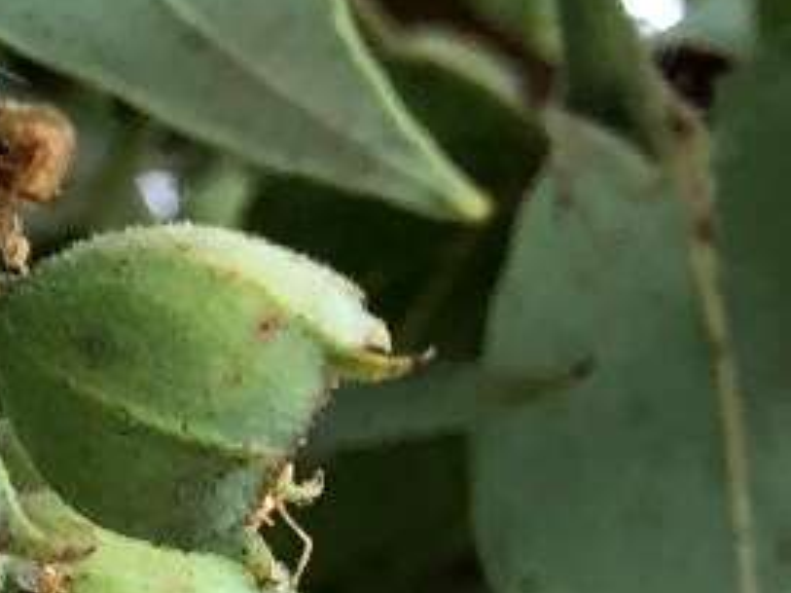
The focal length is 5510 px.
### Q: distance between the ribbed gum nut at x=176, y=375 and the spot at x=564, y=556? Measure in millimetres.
roughly 74 millimetres

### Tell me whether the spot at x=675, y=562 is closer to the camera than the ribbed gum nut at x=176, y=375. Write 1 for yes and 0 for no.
0

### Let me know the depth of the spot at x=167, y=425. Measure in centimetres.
roughly 25 centimetres

